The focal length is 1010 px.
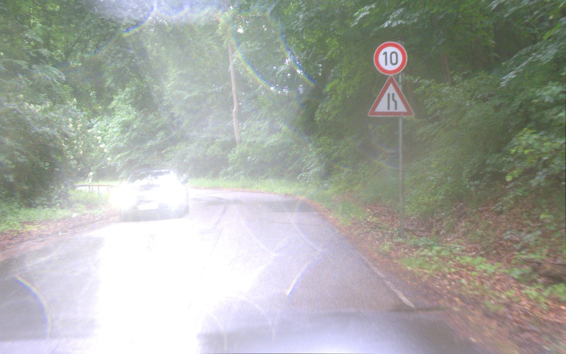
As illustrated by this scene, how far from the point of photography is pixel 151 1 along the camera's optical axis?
4290cm

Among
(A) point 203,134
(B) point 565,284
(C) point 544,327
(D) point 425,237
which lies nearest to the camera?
(C) point 544,327

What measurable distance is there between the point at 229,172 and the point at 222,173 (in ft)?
10.9

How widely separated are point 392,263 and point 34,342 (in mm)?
7290

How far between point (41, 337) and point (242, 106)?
62.1 m

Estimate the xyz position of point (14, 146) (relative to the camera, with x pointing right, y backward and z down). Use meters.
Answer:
(-8.59, -32.46, -0.87)

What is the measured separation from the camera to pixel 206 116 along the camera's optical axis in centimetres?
7719

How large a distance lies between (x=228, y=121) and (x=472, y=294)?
6519 centimetres

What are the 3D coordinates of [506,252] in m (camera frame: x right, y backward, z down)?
(3.70, -16.58, 1.29)

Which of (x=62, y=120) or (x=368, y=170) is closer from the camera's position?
(x=62, y=120)

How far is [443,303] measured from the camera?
10.6m

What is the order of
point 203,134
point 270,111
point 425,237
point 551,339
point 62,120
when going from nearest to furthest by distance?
1. point 551,339
2. point 425,237
3. point 62,120
4. point 270,111
5. point 203,134

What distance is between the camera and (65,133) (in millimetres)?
31034

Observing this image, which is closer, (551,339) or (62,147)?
(551,339)

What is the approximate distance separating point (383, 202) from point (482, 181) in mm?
8609

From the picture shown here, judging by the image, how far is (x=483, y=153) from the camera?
21.4m

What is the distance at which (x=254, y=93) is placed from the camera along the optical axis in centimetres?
7202

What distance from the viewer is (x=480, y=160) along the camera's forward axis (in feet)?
70.0

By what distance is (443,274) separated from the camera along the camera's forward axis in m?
12.9

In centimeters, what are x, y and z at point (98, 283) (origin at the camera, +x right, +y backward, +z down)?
(-226, -1246, 135)

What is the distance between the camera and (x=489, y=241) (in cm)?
1746

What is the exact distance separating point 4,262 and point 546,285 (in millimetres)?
8190

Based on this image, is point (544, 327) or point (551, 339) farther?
point (544, 327)
